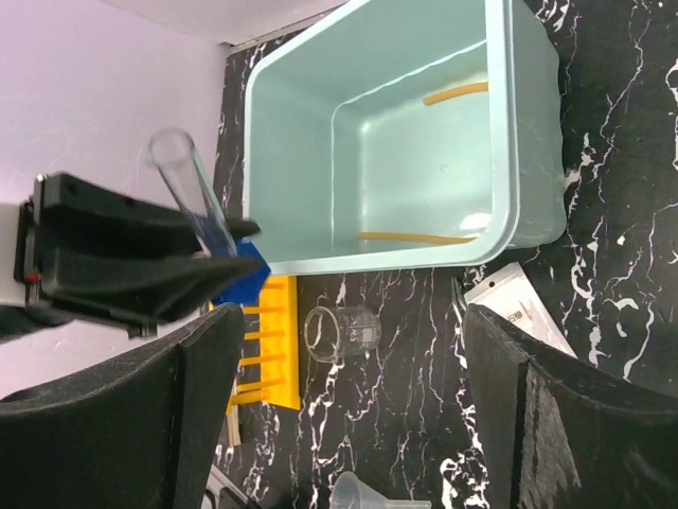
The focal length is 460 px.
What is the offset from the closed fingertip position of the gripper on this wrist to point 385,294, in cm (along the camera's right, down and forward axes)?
(4.9, 2.6, 36.6)

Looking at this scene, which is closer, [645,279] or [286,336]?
[645,279]

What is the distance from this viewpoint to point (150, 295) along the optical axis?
293 mm

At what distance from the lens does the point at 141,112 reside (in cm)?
81.3

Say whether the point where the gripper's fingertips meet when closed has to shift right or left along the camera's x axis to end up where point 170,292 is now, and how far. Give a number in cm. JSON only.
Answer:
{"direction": "left", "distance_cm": 11.0}

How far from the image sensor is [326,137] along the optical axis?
1.763ft

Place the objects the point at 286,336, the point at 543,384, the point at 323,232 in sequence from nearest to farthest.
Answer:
the point at 543,384, the point at 323,232, the point at 286,336

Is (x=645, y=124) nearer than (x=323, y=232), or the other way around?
(x=645, y=124)

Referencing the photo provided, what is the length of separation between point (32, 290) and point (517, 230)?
281mm

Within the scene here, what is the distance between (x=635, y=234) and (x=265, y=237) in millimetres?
331

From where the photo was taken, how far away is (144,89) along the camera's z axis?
2.654 feet

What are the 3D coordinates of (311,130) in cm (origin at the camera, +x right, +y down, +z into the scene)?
(-3.0, -14.1, 53.0)

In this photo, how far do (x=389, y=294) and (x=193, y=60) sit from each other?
614mm

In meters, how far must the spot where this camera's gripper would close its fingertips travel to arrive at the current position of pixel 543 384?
0.077

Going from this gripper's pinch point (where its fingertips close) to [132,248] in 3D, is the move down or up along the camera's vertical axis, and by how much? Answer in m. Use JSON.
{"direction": "up", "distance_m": 0.023}

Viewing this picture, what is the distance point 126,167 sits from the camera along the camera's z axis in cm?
80.8

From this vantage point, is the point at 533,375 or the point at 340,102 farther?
the point at 340,102

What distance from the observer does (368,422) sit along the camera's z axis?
526 millimetres

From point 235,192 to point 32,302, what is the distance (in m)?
0.547

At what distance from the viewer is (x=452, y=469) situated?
1.426ft

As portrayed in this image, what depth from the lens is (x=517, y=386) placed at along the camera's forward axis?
93 mm

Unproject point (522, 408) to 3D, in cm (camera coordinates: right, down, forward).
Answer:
(3.8, 3.2, 9.1)

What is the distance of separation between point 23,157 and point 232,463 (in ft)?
1.864

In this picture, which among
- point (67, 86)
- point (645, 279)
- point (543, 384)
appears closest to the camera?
point (543, 384)

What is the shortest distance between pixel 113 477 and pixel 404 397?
1.439 ft

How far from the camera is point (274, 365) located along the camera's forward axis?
63.8 cm

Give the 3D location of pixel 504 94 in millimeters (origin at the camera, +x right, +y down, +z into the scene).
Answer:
(95, -92, 257)
